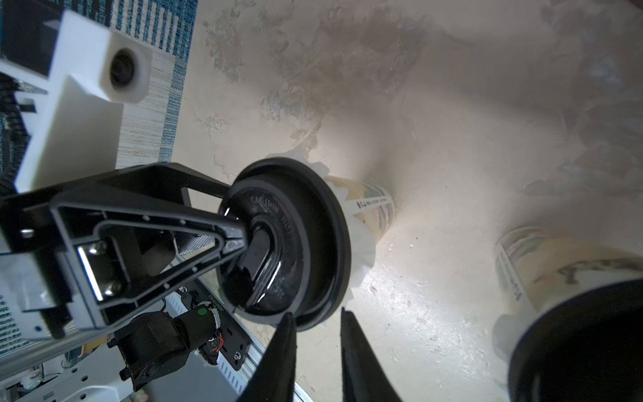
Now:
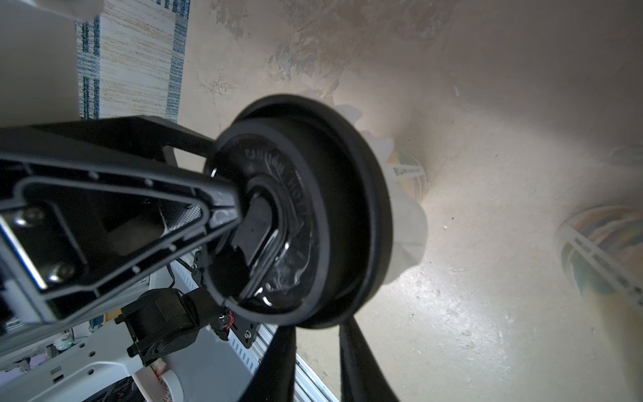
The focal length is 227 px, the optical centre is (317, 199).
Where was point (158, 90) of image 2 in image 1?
[155, 122]
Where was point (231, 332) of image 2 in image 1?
[220, 355]
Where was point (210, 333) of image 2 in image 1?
[198, 358]
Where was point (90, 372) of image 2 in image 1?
[83, 397]
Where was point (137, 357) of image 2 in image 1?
[129, 380]
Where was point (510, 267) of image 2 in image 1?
[463, 278]
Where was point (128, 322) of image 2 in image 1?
[120, 345]
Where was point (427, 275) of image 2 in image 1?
[399, 288]
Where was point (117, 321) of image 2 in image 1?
[109, 344]
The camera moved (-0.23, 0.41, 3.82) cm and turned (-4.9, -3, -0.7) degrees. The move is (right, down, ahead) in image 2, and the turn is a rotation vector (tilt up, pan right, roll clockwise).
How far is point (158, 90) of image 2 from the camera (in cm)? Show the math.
Same point in image 1: (155, 122)
Lens distortion: small, but non-square pixels can throw off triangulation
Depth ~ 47.9 cm
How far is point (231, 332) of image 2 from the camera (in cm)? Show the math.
Same point in image 1: (220, 355)
Lens distortion: small, but non-square pixels can throw off triangulation
Depth ~ 43.2 cm
